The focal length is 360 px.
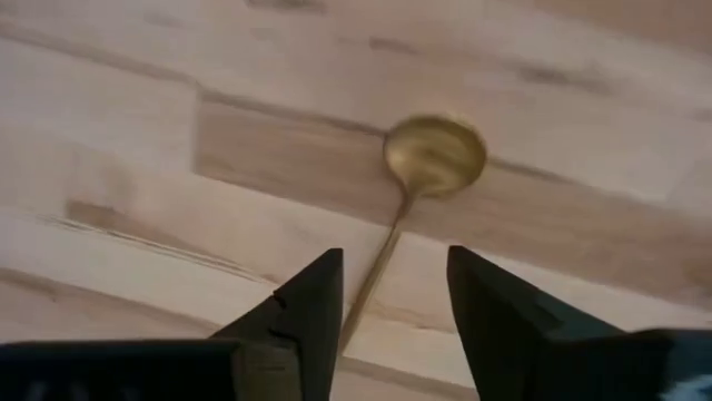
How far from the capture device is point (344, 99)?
0.145 meters

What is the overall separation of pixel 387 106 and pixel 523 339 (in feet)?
0.339

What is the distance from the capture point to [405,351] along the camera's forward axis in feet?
0.659

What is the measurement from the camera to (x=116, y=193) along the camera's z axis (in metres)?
0.173

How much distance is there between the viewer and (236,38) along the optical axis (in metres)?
0.138

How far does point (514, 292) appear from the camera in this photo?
75mm

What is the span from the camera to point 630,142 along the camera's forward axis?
0.465 feet

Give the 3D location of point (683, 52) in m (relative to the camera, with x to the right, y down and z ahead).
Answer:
(0.114, -0.052, 0.127)

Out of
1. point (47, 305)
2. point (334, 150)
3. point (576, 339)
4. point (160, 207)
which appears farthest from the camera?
point (47, 305)

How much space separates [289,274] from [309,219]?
3.4 cm

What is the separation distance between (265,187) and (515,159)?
0.109 meters

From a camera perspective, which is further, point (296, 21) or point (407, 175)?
point (407, 175)

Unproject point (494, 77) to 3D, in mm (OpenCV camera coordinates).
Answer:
(50, -47, 136)

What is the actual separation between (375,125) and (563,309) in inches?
3.98

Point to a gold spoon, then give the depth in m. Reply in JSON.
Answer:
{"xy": [428, 167], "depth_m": 0.152}

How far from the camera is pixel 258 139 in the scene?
15.5 centimetres

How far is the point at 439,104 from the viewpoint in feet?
0.467

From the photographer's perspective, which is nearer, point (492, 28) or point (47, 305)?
point (492, 28)
